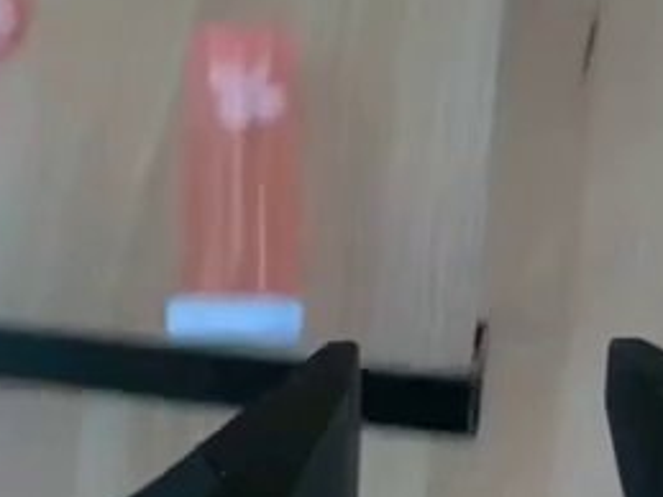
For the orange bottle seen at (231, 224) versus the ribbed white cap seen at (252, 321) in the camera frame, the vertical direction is up.
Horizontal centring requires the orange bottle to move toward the right.
